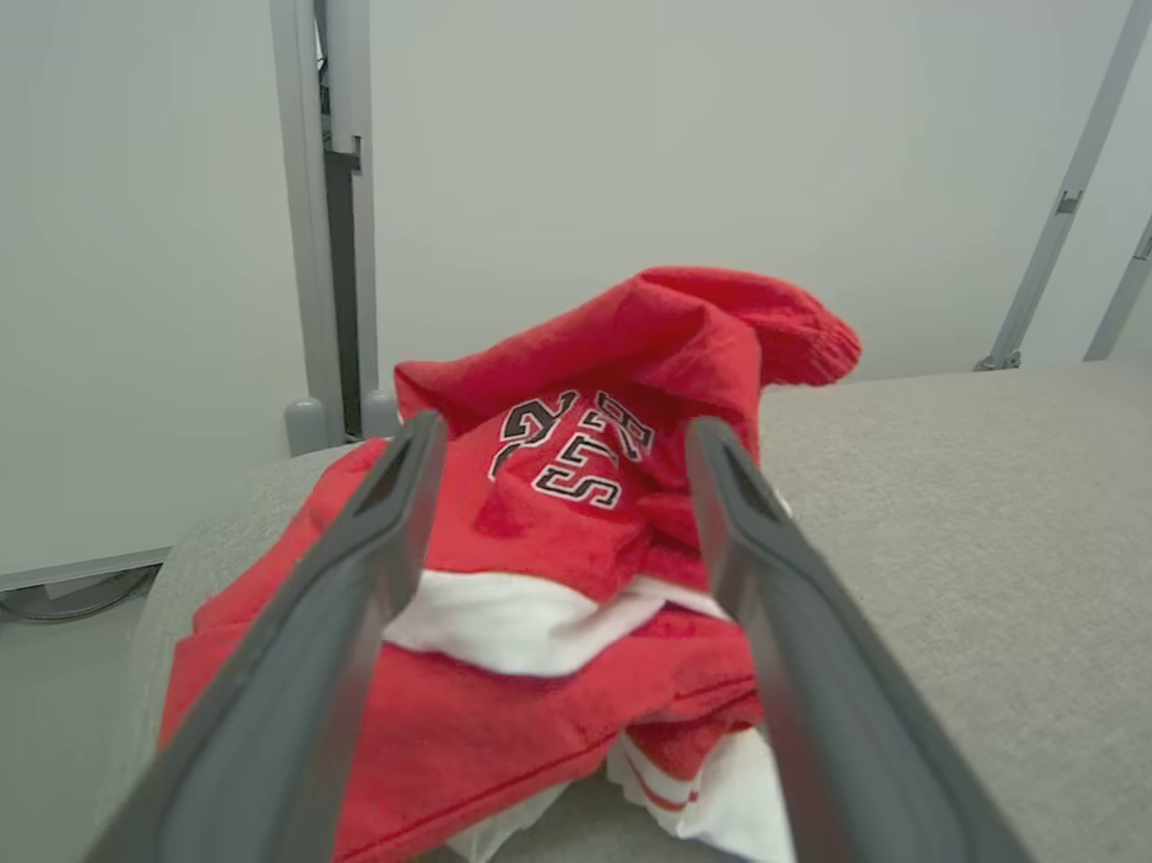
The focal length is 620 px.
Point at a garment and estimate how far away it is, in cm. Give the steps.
Pixel: (562, 664)
Edges: (574, 778), (638, 277)
Span in pixels = √((638 − 574)² + (778 − 277)²) = 505 px
Physical span ≈ 12.4 cm
Distance = focal length × physical span ÷ span in pixels = 620 × 12.4 ÷ 505 = 15.2 cm
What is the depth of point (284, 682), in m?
0.061
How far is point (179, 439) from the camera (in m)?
0.616
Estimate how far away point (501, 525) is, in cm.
16.9
